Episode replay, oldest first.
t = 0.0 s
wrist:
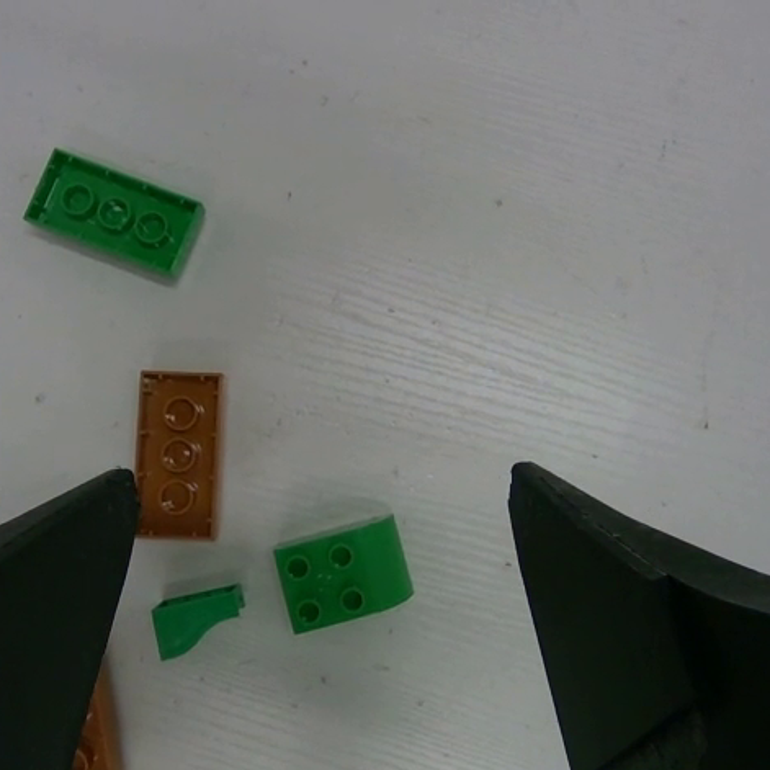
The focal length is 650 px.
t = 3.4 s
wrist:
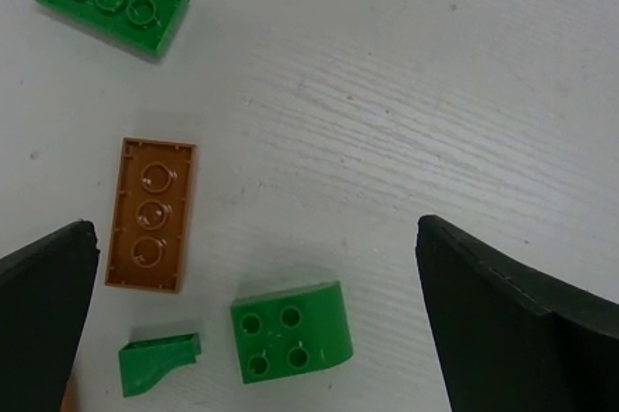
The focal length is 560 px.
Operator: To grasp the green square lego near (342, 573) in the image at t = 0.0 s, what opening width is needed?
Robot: ~32 millimeters
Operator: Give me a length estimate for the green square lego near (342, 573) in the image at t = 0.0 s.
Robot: ~47 millimeters
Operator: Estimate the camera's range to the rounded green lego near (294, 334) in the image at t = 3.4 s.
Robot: ~221 millimeters
